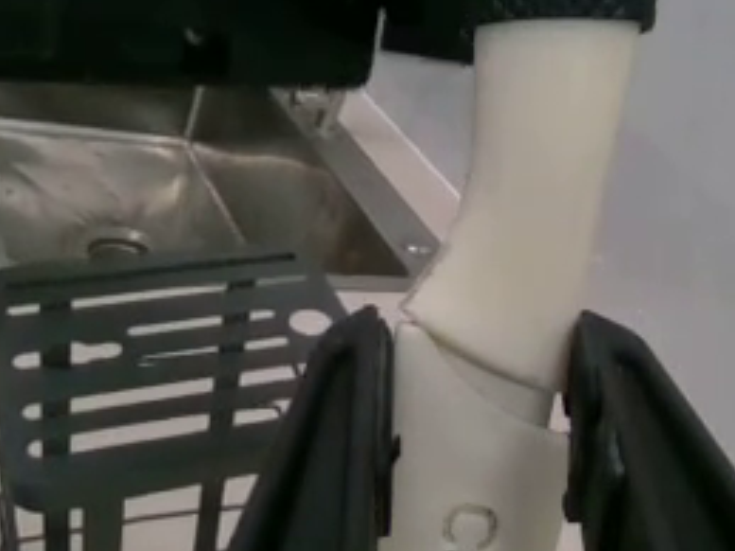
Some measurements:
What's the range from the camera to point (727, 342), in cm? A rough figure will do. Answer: 72 centimeters.
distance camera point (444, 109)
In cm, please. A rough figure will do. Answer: 99 centimeters.
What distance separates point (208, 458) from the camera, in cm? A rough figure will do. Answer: 27 centimeters.
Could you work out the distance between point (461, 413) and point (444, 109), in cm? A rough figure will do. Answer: 90 centimeters.
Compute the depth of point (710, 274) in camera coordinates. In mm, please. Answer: 746 millimeters.
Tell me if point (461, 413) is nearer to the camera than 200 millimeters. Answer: Yep.
